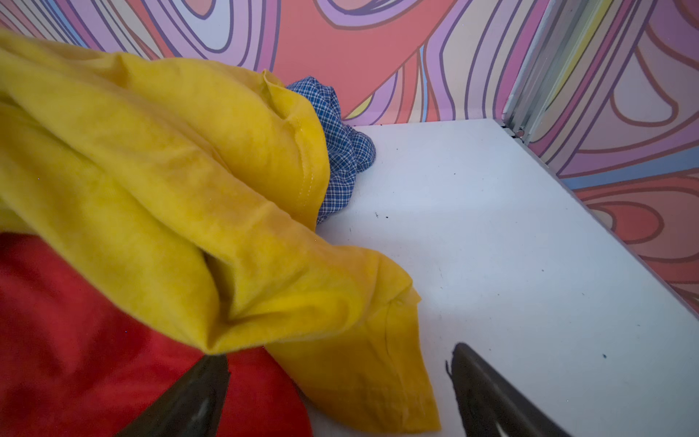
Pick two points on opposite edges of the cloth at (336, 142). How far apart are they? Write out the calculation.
Actual size ≈ 13.2 cm
Edge pixels: (323, 85), (349, 200)
Size in the image = √((349 - 323)² + (200 - 85)²) = 118 px
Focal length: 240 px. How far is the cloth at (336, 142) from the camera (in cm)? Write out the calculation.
Distance from the camera = focal length · actual size / size in the image = 240 · 13.2 / 118 = 26.8 cm
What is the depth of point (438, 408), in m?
0.140
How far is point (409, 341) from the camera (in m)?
0.155
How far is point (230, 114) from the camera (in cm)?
15.1
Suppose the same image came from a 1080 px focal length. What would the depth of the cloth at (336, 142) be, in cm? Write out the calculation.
Distance from the camera = focal length · actual size / size in the image = 1080 · 13.2 / 118 = 120.8 cm
